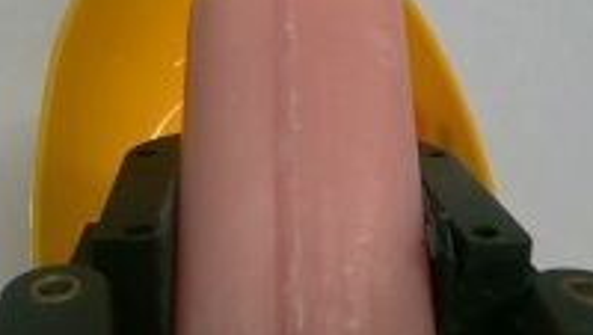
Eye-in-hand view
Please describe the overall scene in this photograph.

A long, smooth pink object with a lengthwise seam extends through the centre of the view, between two black gripper jaws. Behind it is a glossy yellow dish-like object with a curved rim. The surrounding surface is plain and pale grey.

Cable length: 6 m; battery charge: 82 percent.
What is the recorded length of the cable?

The recorded length of the cable is 6 m.

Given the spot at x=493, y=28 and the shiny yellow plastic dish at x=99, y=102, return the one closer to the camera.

the shiny yellow plastic dish at x=99, y=102

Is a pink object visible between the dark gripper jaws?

Yes, a pink object is visible between the jaws.

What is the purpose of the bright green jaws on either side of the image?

The jaws are black, not green; they appear to be for gripping.

